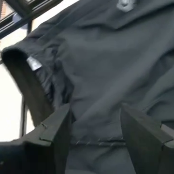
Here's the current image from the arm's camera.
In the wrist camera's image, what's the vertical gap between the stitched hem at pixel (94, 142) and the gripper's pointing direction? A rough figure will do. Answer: Should be 96 mm down.
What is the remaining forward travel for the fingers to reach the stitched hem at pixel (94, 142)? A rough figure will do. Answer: Roughly 85 mm.
